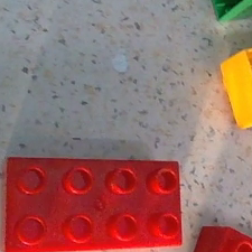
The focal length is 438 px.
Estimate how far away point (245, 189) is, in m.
0.20
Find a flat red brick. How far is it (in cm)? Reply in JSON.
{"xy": [92, 205], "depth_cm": 15.0}
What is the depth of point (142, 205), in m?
0.16
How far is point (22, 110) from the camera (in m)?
0.17
